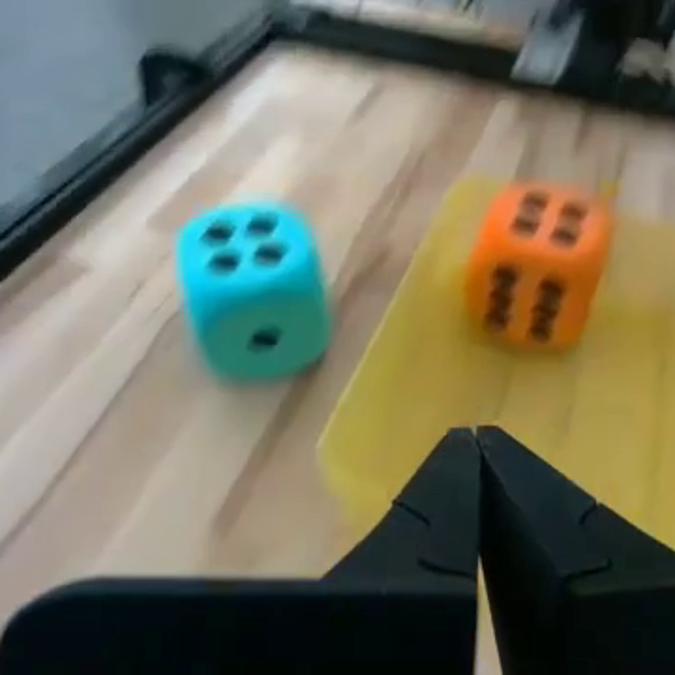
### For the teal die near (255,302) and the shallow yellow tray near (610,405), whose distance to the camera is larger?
shallow yellow tray

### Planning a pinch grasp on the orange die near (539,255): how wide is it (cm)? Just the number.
7.8

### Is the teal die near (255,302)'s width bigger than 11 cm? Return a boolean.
False

